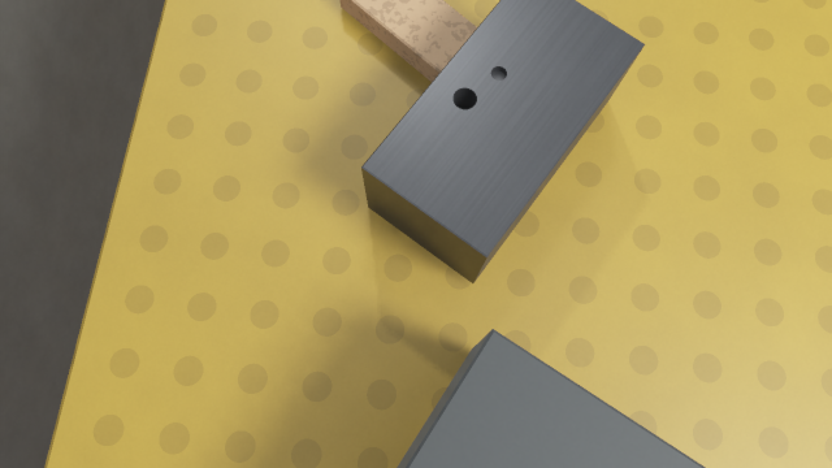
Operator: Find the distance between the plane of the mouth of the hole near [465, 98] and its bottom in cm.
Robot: approximately 1.3 cm
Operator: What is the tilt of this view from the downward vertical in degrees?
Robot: approximately 16 deg
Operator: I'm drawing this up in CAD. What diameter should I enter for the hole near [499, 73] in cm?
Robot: approximately 0.6 cm
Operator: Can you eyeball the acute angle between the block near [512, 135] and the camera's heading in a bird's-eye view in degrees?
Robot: approximately 34 deg
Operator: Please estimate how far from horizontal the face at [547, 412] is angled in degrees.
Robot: approximately 0 deg
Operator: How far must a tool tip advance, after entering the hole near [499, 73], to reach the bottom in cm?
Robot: approximately 0.3 cm
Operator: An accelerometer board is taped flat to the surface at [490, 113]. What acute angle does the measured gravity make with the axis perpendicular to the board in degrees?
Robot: approximately 0 deg
